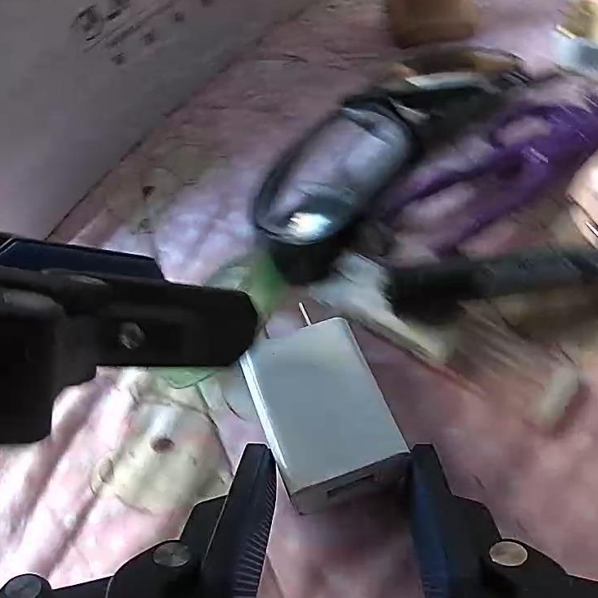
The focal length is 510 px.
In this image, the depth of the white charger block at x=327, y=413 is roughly 11.8 cm.
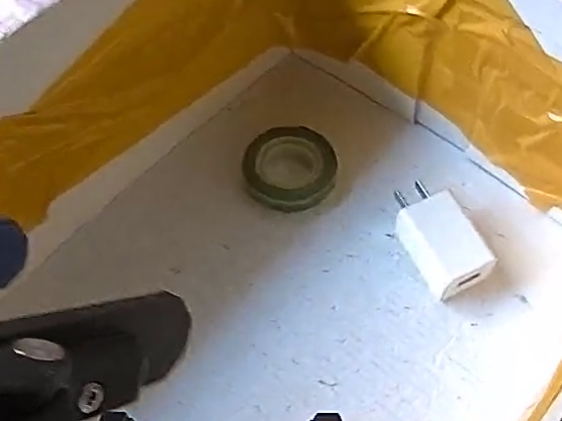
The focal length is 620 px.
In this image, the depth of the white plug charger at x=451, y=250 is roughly 26.2 cm.
